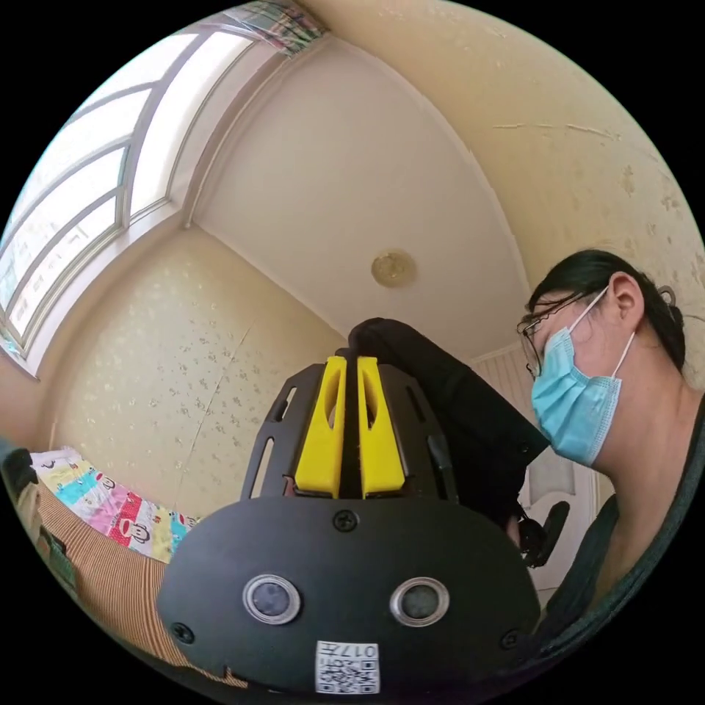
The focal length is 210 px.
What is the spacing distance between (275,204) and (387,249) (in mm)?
1252

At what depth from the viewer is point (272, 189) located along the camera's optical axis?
5.039 feet

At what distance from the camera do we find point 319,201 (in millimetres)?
1635

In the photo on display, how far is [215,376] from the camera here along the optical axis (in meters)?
1.61

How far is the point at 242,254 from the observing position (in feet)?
7.07

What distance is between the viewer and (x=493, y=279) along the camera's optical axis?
194.0cm

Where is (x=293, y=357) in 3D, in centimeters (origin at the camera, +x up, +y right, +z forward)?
(1.9, -69.8, 231.4)

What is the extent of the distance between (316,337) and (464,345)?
6.961 ft

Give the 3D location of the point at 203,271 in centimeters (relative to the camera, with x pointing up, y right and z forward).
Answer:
(93.3, -161.6, 174.7)

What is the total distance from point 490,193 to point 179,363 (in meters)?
3.13

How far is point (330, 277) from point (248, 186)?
4.553 feet

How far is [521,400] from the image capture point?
221.9 cm

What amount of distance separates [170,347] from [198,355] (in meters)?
0.27

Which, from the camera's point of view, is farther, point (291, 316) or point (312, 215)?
point (291, 316)

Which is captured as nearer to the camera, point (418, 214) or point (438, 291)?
point (418, 214)

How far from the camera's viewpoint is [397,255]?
199.1cm

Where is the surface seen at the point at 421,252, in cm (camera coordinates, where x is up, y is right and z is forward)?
(109.4, 69.9, 191.9)

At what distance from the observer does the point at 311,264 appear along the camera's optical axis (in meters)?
2.22

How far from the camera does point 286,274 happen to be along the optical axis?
2354 millimetres

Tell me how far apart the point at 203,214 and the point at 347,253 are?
186.3cm

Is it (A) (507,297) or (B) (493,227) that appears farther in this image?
(A) (507,297)
